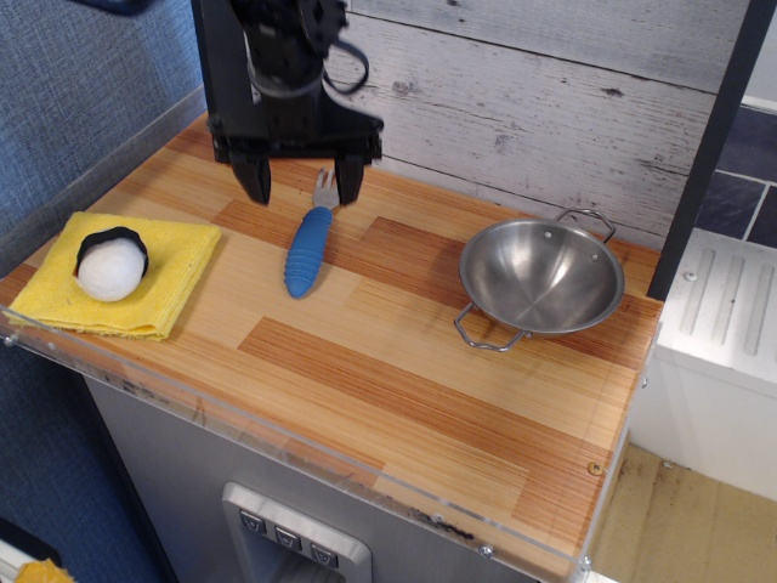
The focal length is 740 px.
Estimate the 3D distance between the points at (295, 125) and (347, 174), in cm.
4.9
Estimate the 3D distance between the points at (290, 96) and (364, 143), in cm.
7.4
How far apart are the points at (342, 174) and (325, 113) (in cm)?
3.8
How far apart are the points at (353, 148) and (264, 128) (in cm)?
5.4
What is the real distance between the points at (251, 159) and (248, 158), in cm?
0.2
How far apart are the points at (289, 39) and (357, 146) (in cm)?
9.6
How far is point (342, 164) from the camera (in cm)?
44.1
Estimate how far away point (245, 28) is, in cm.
36.2
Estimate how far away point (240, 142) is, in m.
0.437
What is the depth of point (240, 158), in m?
0.437
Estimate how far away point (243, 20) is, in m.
0.369
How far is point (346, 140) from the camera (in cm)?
43.8
